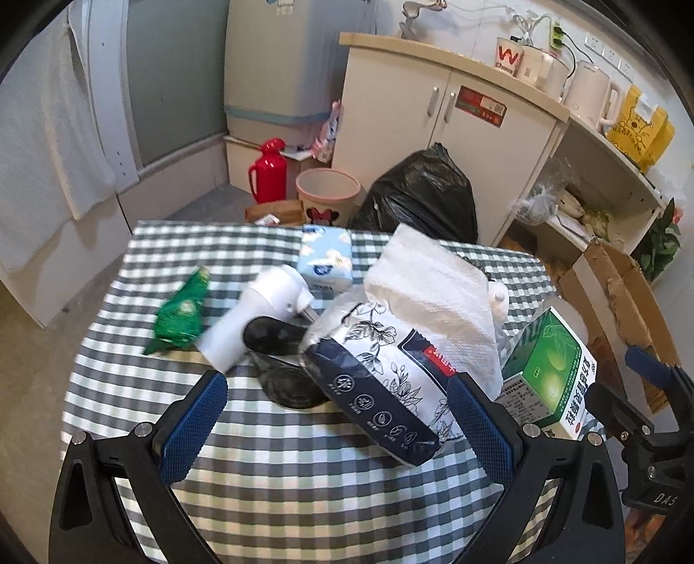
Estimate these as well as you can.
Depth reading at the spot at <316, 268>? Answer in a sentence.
The distance from the camera to the spot at <316, 268> is 24.1 centimetres.
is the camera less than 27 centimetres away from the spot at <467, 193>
Nope
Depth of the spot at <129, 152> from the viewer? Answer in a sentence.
From the lens, the spot at <129, 152> is about 69.7 centimetres away.
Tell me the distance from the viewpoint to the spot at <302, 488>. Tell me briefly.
The depth of the spot at <302, 488> is 14.7 centimetres.
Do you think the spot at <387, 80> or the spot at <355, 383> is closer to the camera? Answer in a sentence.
In the comparison between the spot at <387, 80> and the spot at <355, 383>, the closer to the camera is the spot at <355, 383>.
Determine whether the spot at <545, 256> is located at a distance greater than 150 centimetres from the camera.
Nope
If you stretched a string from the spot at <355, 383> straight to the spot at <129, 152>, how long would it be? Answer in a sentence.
The direct distance between the spot at <355, 383> and the spot at <129, 152> works out to 117.7 centimetres.
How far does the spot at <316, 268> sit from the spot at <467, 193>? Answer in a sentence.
The real-world distance between the spot at <467, 193> and the spot at <316, 268> is approximately 63.8 centimetres.
